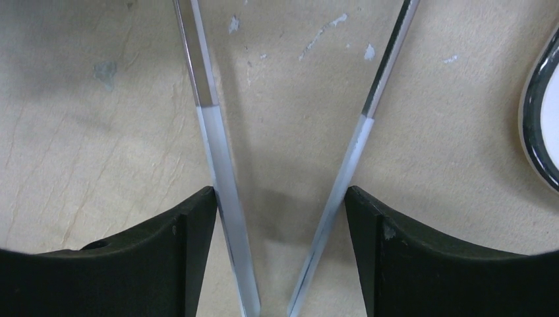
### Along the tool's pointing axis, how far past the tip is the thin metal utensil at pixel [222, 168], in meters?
roughly 0.02m

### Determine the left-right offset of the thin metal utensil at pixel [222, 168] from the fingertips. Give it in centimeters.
3cm left

